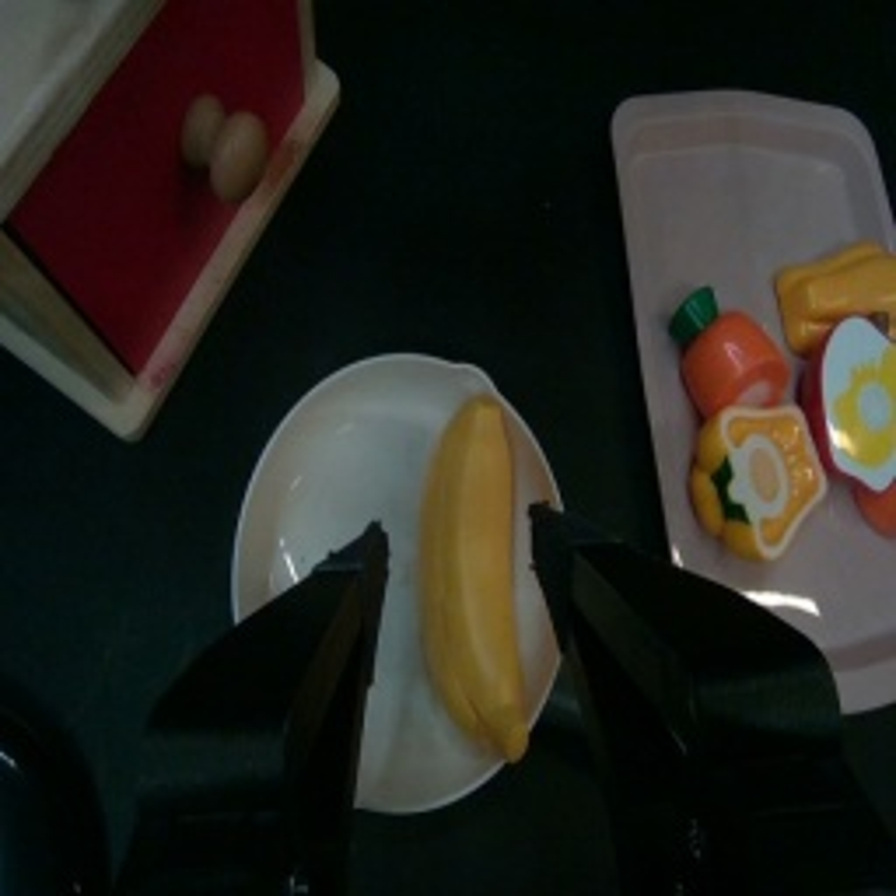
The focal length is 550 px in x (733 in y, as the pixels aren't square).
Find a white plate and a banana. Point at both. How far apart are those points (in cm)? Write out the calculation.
White plate: pixel (309, 526), depth ≈ 21.5 cm
Banana: pixel (488, 561), depth ≈ 19.8 cm
Difference across the image ≈ 6.9 cm
Depth difference = 21.5 - 19.8 = 1.7 cm
Straight-line distance = √(difference across the image² + depth difference²) = √(6.9² + 1.7²) = 7.1 cm
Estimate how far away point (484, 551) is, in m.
0.198
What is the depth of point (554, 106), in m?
0.284
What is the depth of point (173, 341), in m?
0.221
